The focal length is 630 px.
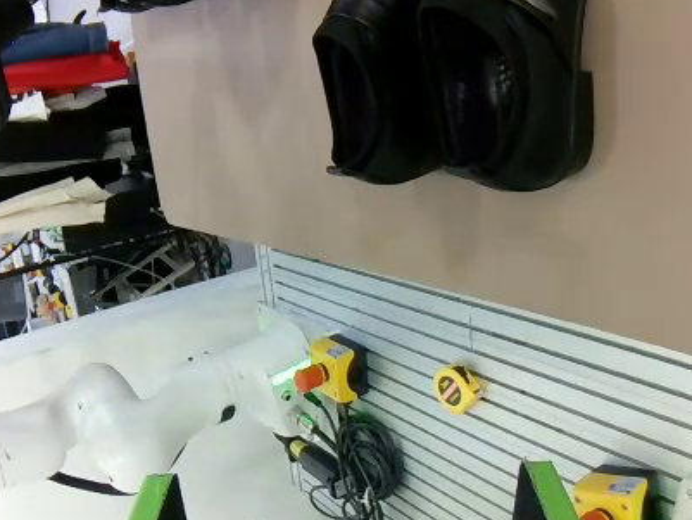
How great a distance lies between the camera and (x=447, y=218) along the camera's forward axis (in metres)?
0.53

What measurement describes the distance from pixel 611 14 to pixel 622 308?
0.20 meters

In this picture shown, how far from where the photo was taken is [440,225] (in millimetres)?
535

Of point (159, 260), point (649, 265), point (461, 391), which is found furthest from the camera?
point (159, 260)

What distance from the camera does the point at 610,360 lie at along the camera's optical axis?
581mm

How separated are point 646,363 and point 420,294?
1.052ft

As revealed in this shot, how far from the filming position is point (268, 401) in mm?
983

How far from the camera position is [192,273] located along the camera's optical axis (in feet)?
11.14

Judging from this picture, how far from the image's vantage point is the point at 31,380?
1.75 meters

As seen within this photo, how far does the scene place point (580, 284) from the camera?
431 mm

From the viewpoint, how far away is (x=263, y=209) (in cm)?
78.6

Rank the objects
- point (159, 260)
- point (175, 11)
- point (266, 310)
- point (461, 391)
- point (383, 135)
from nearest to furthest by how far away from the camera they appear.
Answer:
1. point (383, 135)
2. point (461, 391)
3. point (175, 11)
4. point (266, 310)
5. point (159, 260)

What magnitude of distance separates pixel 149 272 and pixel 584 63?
3314 mm

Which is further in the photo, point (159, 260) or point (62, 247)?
point (159, 260)

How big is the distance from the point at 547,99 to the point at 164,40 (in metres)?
0.73

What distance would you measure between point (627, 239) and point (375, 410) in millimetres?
627

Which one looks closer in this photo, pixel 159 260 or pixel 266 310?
pixel 266 310

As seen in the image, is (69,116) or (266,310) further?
(69,116)

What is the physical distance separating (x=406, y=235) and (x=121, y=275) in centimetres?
304.4

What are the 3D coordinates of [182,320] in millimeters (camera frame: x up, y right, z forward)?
(-200, -554, 2064)

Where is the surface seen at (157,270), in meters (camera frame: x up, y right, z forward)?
(-0.051, -1.069, 3.461)

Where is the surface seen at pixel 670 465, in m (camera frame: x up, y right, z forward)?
(-0.197, 0.319, 0.535)

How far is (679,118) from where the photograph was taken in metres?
0.34
